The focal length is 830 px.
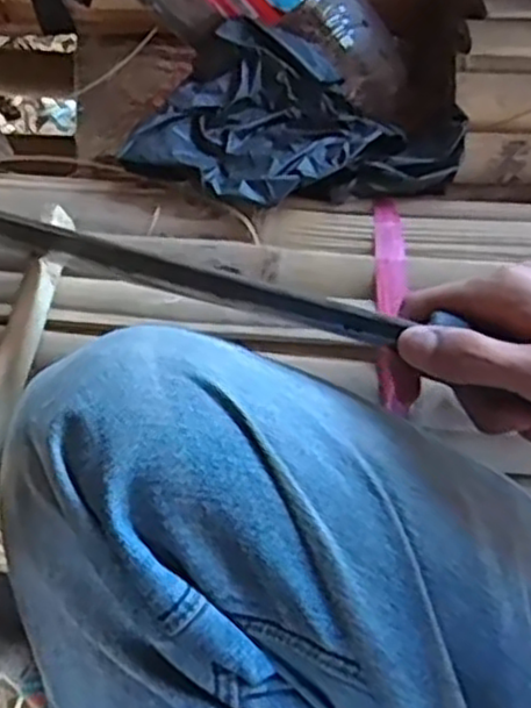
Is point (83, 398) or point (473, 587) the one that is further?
point (473, 587)

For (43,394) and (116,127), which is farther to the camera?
(116,127)

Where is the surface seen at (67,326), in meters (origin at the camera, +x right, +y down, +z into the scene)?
(-0.109, -0.016, 0.455)

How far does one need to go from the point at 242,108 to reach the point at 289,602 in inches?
11.97

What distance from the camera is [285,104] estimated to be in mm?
521

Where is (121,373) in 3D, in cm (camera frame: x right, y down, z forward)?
(-5.9, 0.7, 33.7)

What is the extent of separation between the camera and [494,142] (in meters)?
0.519

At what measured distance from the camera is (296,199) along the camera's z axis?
49.0cm

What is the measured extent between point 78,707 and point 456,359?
0.222 m

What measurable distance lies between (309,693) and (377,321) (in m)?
0.168

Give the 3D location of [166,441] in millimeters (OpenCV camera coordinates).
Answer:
(-39, 34, 329)

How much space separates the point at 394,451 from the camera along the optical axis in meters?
0.375

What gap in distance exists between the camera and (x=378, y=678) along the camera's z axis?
0.361 m

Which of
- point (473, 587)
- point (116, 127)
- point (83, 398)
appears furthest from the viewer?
point (116, 127)

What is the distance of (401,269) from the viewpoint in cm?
47.3

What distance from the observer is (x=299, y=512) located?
34.5 centimetres

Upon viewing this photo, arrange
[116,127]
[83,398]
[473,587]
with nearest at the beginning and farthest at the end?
[83,398]
[473,587]
[116,127]

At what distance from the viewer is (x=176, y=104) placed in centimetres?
49.5

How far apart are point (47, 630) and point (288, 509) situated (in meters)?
0.119

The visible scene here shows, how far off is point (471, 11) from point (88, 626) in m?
0.450

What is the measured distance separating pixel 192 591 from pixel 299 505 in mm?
54

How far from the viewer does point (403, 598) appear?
361 millimetres
